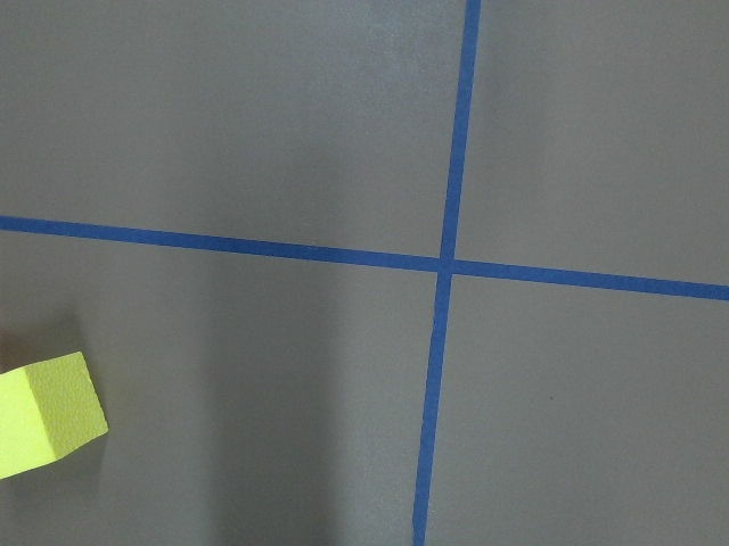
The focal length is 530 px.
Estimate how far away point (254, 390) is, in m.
0.370
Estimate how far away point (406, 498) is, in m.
0.367
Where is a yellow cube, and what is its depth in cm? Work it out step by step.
Pixel: (46, 415)
Edge pixels: (25, 365), (57, 461)
Size in the image = sqrt((57 - 25)^2 + (461 - 365)^2) = 101 px
Real size: about 6.1 cm
Depth = focal length * real size / size in the image = 530 * 6.1 / 101 = 32.0 cm
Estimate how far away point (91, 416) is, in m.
0.359
